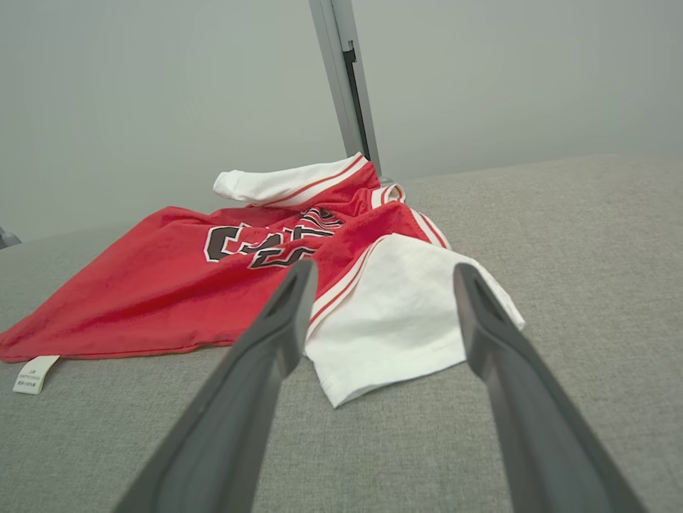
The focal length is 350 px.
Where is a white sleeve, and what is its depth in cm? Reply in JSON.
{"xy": [284, 187], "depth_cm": 35.1}
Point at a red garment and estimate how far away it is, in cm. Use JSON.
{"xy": [167, 296], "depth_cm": 28.4}
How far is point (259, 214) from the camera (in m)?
0.359
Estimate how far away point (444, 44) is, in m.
0.584
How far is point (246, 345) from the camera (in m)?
0.075
